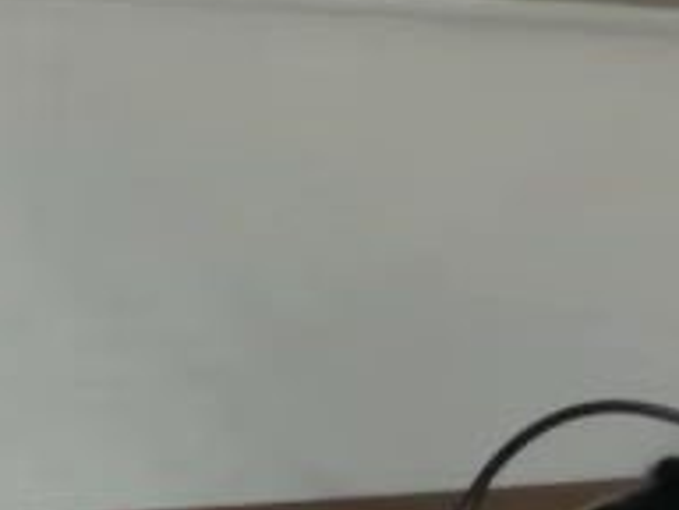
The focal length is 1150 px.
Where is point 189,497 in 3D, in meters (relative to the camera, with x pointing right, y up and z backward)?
(-0.106, -0.168, -0.783)

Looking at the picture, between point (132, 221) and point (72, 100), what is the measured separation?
0.09 metres

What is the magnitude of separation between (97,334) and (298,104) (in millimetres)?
183

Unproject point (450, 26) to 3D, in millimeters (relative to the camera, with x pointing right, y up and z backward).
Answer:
(59, 129, -680)

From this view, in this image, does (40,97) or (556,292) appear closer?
(40,97)

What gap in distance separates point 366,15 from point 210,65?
92mm

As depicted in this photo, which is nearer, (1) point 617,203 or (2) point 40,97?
(2) point 40,97

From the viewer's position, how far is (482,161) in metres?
0.74

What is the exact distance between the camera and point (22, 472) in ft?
2.36

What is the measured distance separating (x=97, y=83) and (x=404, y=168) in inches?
7.95

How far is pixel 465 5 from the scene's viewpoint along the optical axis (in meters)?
0.68

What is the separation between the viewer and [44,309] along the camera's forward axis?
0.67m

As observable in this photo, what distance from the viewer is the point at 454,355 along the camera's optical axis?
2.659 ft

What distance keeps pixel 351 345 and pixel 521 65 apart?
0.20 m

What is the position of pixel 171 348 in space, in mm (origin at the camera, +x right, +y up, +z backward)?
(-108, -59, -716)

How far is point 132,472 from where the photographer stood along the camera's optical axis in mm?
754

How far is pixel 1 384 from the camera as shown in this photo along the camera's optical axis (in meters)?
0.68

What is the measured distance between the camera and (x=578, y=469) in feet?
3.01

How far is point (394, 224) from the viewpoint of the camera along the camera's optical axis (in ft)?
2.41

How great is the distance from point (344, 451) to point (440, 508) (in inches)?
3.63
